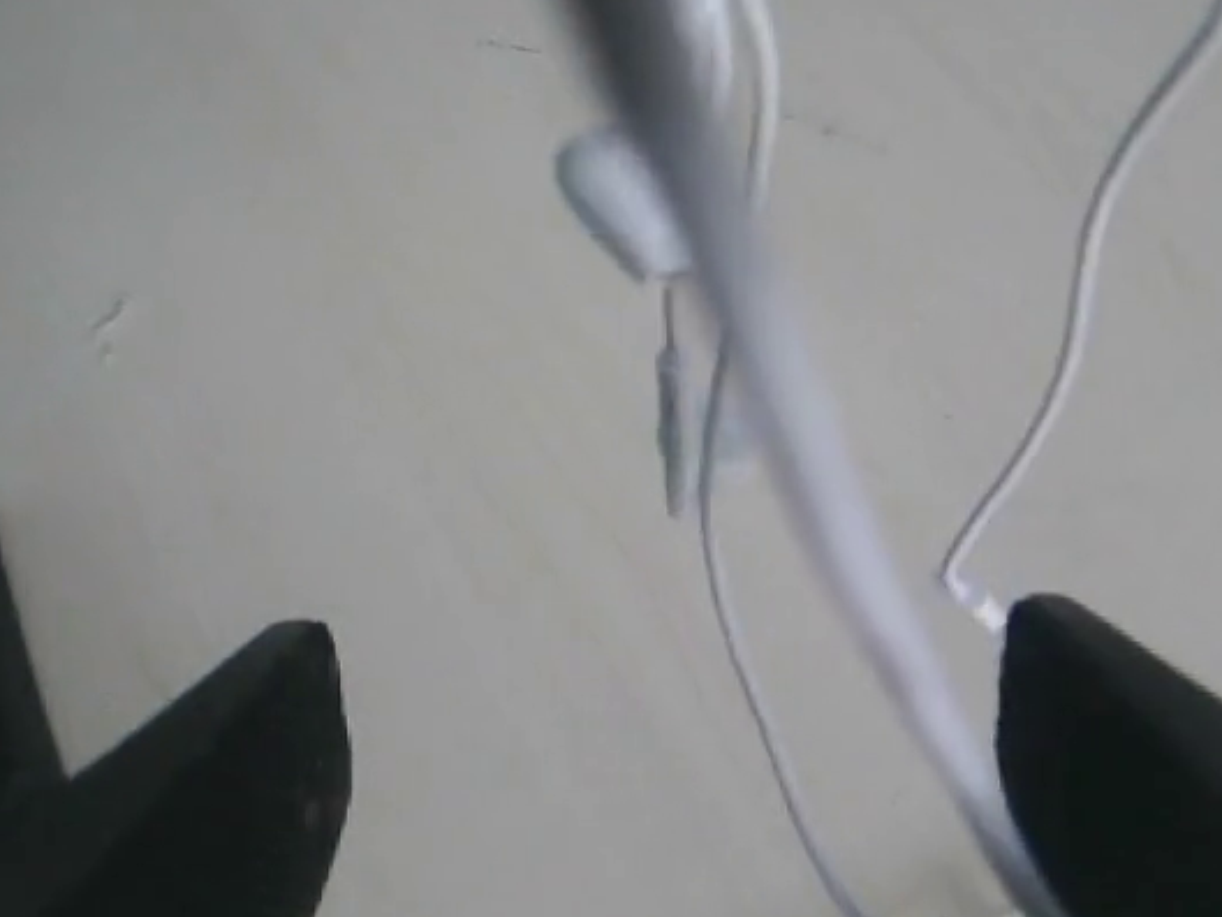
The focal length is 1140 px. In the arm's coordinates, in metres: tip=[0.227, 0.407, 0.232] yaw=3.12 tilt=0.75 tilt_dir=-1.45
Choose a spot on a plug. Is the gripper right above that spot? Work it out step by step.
Plug: at (674, 434)
Spot straight below the gripper: (738, 790)
Error right in the image ≈ -0.021 m
Error up in the image ≈ 0.120 m
Image right, in the arm's axes = (cos(yaw), sin(yaw)) = (cos(3.12), sin(3.12)) = (-1.000, 0.022)
Image up, in the arm's axes = (-sin(yaw), cos(yaw)) = (-0.022, -1.000)
Move = error right × image right + error up × image up = -0.021 × (-1.000, 0.022) + 0.120 × (-0.022, -1.000) = (0.018, -0.120) m
New position = tip + move = (0.227, 0.407) + (0.018, -0.120) = (0.245, 0.287) m
Distance to move = √(0.018² + (-0.120)²) = 0.121 m
Lined up (within 0.02 m)? 0.121 ≥ 0.02, so no
